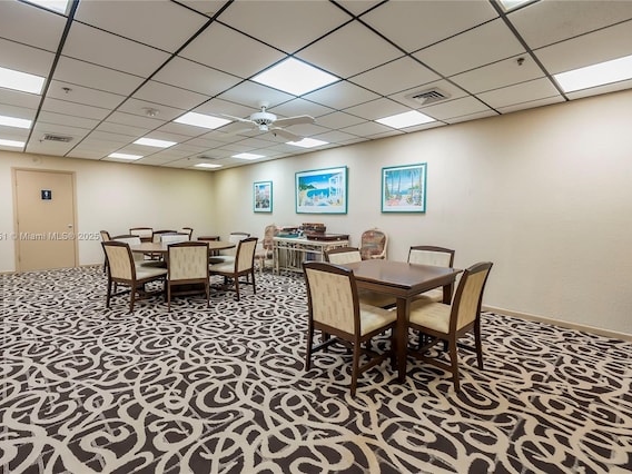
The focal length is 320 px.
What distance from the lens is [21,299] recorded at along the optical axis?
469 centimetres

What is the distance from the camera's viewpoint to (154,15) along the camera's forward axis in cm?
208

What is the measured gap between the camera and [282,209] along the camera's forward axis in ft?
24.7

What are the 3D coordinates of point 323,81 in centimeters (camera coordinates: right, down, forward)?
(7, -154, 316)

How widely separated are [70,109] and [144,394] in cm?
368

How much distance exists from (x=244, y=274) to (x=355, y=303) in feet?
10.2

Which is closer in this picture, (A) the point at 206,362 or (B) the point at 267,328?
(A) the point at 206,362

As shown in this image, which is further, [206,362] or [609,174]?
[609,174]

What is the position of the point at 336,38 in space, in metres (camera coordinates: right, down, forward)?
(0.15, -1.48, 2.37)

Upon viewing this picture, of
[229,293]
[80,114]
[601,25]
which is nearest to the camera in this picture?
[601,25]

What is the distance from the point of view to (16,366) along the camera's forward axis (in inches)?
106

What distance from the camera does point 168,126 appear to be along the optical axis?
15.4 ft

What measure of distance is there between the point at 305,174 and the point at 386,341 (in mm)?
4442

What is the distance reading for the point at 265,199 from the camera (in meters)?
7.94

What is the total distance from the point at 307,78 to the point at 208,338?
2.84m

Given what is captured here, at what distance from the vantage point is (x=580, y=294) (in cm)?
369

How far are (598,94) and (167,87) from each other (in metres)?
4.58

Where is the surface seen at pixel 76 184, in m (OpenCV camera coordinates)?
(-5.64, -1.24, 7.39)

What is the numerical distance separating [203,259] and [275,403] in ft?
8.91

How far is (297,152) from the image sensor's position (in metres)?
6.88

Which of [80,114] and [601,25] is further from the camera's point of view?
[80,114]

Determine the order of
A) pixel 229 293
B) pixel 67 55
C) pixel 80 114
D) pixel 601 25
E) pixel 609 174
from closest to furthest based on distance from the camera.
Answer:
1. pixel 601 25
2. pixel 67 55
3. pixel 609 174
4. pixel 80 114
5. pixel 229 293

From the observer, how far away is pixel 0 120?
4400 millimetres
